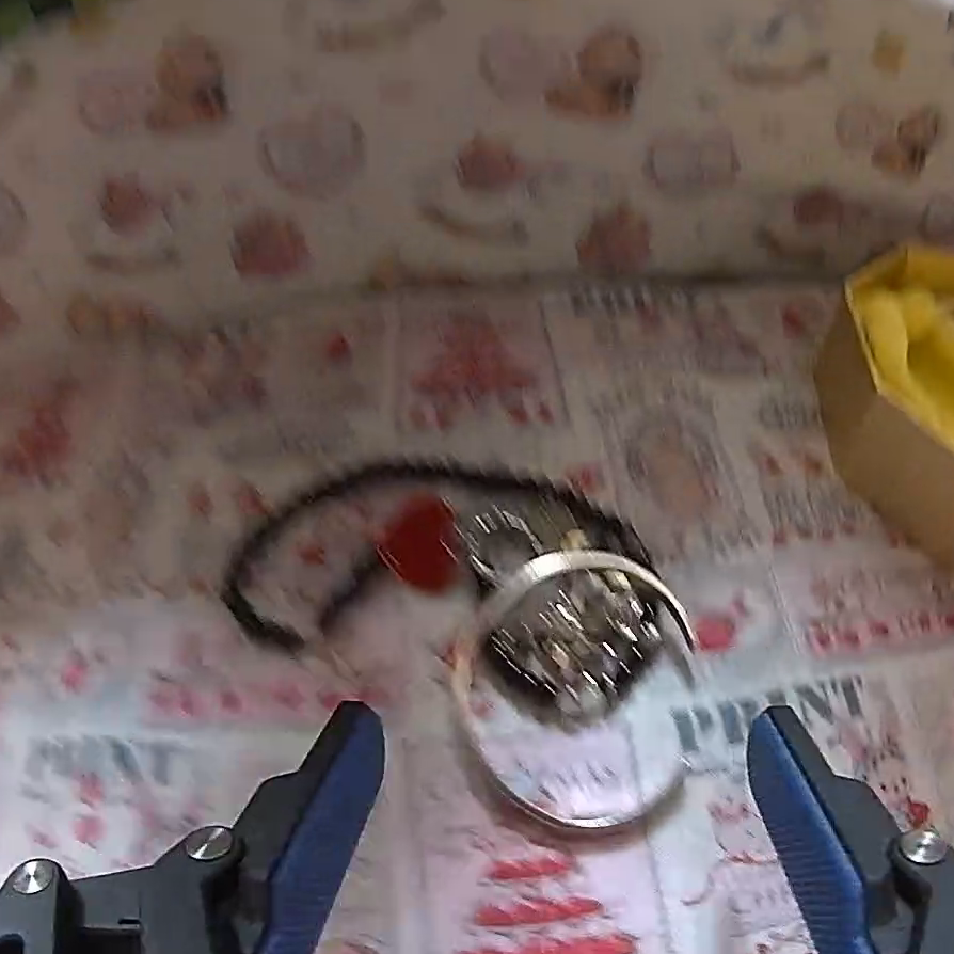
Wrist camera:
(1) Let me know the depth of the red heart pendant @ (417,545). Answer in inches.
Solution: The depth is 6.7 inches.
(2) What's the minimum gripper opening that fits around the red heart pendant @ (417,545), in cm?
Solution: 2.0 centimeters or so.
